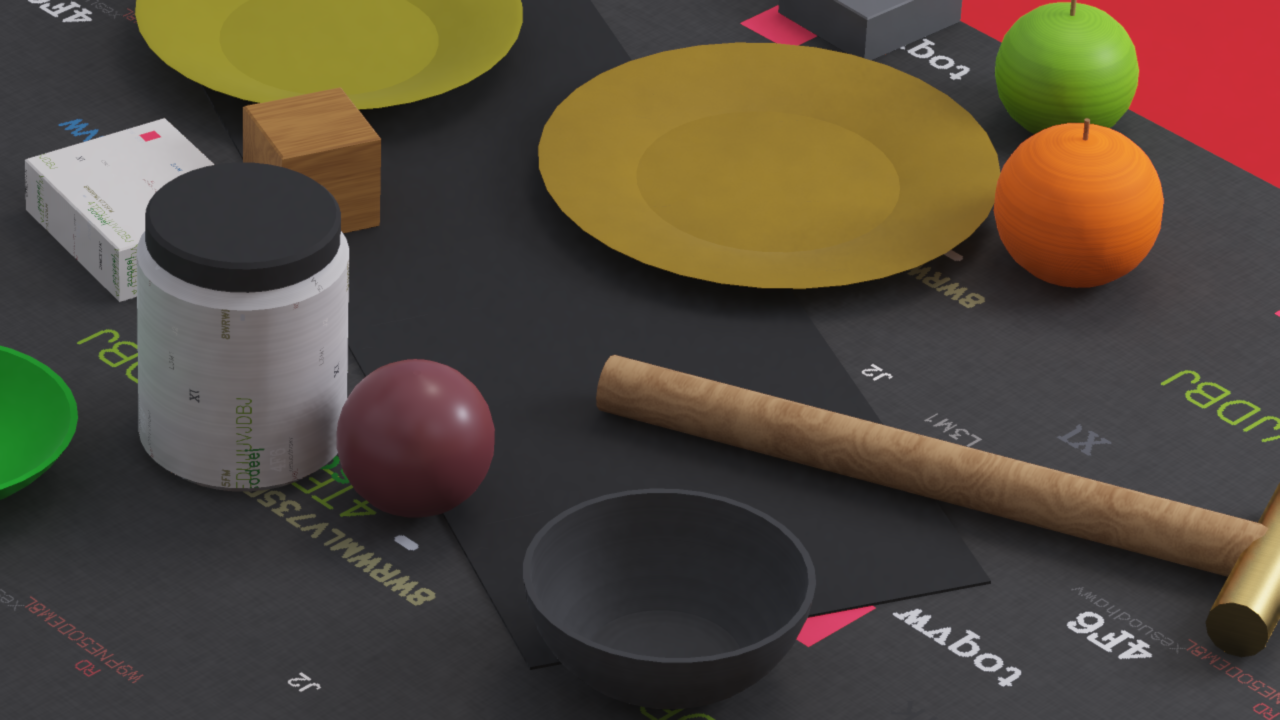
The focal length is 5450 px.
Could you tell me how far apart the bowl near (668, 595) and the ball near (415, 438) really are?
About 0.12m apart.
Please report the distance between the lens and the bowl near (668, 595).
Somewhere near 2.25m.
Please tell me the depth of the plate near (769, 165) as seen from the camera.
I'd say 2.54m.
Say how far the plate near (769, 165) is from the block near (321, 149).
Close to 0.22m.
What's the range from the camera to the ball near (415, 438)?
Its depth is about 2.26m.
